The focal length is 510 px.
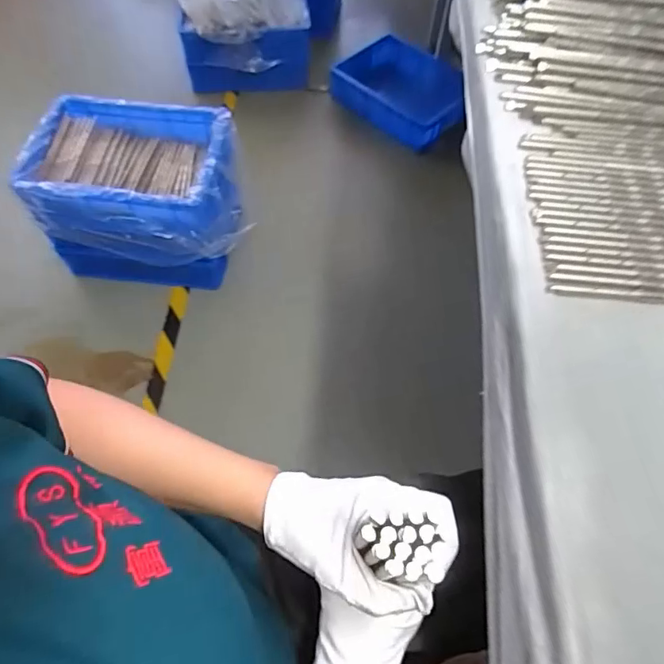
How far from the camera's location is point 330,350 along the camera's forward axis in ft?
3.766

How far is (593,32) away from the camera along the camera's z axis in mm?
543

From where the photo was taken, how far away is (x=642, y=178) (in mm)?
464

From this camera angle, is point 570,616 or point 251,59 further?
point 251,59

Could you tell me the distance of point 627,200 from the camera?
17.77 inches

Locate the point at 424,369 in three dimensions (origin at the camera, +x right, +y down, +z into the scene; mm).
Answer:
(193, 78, 1065)

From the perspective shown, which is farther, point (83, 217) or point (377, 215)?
point (377, 215)

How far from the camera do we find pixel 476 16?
0.637m

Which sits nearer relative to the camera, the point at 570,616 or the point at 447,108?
the point at 570,616

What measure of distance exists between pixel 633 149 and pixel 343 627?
0.495 m

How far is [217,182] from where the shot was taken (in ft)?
3.643

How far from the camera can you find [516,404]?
0.366 metres

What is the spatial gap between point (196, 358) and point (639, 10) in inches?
41.08

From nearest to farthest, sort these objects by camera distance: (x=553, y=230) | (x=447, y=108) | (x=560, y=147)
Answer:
(x=553, y=230) < (x=560, y=147) < (x=447, y=108)

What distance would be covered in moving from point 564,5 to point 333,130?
1.101 metres

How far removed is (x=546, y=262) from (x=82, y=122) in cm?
112.2

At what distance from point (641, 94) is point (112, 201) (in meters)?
0.940

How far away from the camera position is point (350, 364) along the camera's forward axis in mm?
1131

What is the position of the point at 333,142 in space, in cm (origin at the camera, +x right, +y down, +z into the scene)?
(0.5, -60.4, 160.4)

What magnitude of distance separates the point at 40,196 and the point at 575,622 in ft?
3.696

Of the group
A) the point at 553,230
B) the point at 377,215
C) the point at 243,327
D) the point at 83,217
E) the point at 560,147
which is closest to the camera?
the point at 553,230

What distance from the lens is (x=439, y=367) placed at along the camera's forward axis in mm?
1050

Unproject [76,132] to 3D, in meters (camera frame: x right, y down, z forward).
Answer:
(-0.575, -0.448, 1.138)
